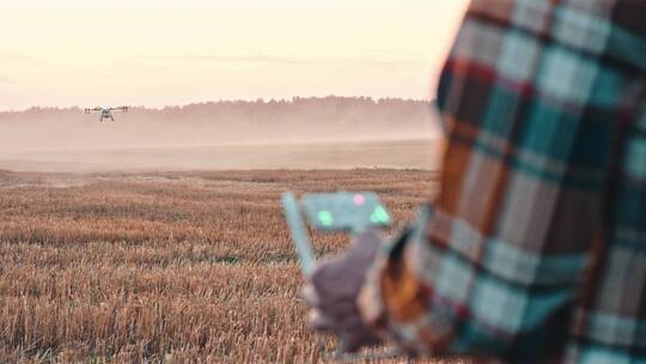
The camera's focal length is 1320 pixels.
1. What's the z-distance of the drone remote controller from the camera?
Roughly 1.49 m.
